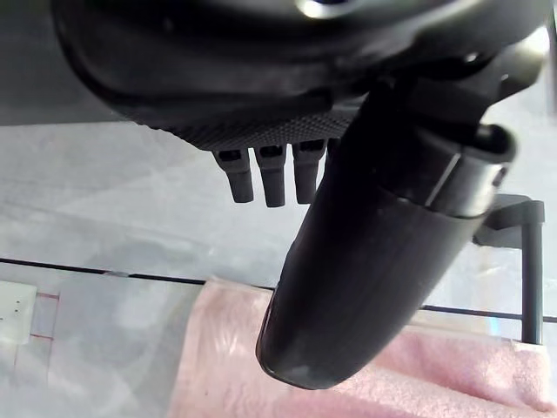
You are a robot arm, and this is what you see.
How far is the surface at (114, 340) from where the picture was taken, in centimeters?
The depth is 36.1 centimeters.
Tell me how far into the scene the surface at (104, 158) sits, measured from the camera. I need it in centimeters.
Estimated at 40.4 centimeters.
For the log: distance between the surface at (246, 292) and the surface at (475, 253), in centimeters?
Estimated: 26.7 centimeters.
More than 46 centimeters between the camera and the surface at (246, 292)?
No
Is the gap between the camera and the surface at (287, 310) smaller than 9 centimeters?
Yes
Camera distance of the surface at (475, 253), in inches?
12.1 inches.
